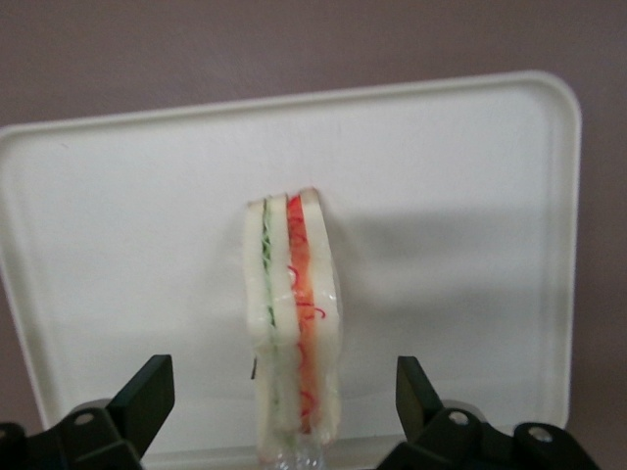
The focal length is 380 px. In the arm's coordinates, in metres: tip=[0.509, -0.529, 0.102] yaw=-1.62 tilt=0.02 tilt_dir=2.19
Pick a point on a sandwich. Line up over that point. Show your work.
Sandwich: at (291, 322)
Where the gripper would land: (291, 337)
Offset right in the image ≈ -0.001 m
Offset up in the image ≈ 0.005 m
Image right, in the arm's axes = (cos(yaw), sin(yaw)) = (cos(-1.62), sin(-1.62)) = (-0.049, -0.999)
Image up, in the arm's axes = (-sin(yaw), cos(yaw)) = (0.999, -0.049)
Move = offset right × image right + offset up × image up = -0.001 × (-0.049, -0.999) + 0.005 × (0.999, -0.049) = (0.005, 0.001) m
Goal = tip + move = (0.509, -0.529) + (0.005, 0.001) = (0.514, -0.528) m
Length of the move = √(0.005² + 0.001²) = 0.005 m
Lined up to begin with (within 0.02 m)? 0.005 < 0.02, so yes
